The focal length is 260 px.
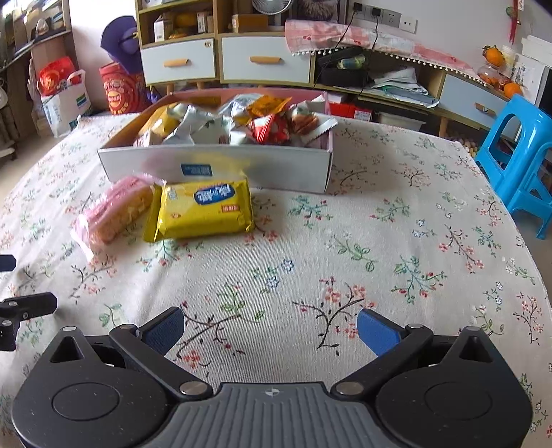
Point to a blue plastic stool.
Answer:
[523,165]

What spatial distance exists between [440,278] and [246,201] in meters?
0.172

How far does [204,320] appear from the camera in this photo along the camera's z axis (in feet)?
0.516

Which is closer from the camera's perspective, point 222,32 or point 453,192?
point 453,192

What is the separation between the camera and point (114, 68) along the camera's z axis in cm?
101.3

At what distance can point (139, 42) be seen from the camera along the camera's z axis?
2.922 ft

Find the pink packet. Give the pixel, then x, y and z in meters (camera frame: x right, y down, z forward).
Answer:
(114,211), at (-0.143, -0.013, 0.206)

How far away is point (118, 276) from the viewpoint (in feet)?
0.599

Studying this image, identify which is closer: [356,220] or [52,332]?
[52,332]

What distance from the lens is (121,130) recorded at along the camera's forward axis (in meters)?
0.276

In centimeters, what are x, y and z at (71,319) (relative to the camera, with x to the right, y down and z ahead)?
(-15.9, 6.9, 15.0)

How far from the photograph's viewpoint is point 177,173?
0.823 feet

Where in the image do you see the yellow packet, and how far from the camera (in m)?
(203, 211), 0.200 m

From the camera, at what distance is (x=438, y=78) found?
32.57 inches

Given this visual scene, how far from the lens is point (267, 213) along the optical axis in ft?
0.755

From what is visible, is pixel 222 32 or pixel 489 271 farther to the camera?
pixel 222 32

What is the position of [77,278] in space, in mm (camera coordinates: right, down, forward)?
(-170, 43, 178)

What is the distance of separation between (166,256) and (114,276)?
48 millimetres

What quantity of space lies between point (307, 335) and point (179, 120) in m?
0.268

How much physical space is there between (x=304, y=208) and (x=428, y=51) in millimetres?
1072
